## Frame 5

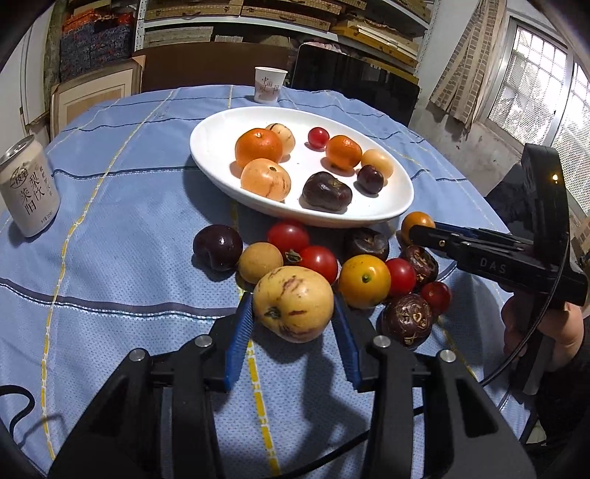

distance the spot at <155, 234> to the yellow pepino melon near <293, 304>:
12.7 centimetres.
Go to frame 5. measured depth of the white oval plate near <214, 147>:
22.3 centimetres.
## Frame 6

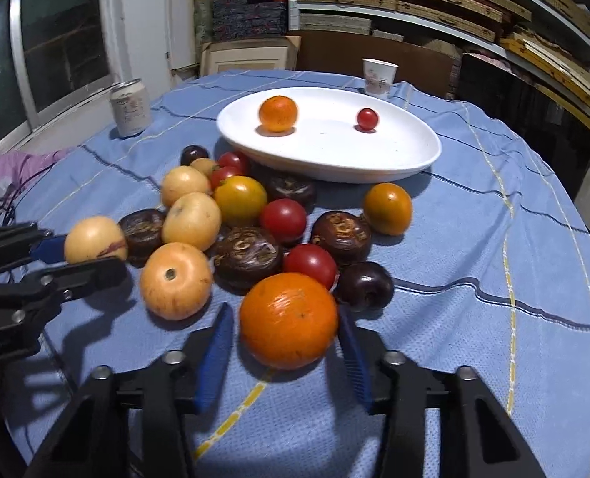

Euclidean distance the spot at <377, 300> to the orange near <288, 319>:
5.6 centimetres.
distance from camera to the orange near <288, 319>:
10.1 centimetres.
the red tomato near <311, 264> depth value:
13.7 centimetres.
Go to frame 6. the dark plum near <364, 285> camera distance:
12.9 centimetres.
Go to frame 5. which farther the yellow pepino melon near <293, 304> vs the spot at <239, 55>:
The spot at <239, 55>.
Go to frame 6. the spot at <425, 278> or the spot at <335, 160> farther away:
The spot at <335, 160>.
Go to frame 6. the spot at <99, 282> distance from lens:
10.7 centimetres.
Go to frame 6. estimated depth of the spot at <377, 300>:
13.1 centimetres.
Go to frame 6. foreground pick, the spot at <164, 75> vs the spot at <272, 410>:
The spot at <272, 410>.
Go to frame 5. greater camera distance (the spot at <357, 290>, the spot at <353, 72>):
The spot at <353, 72>.
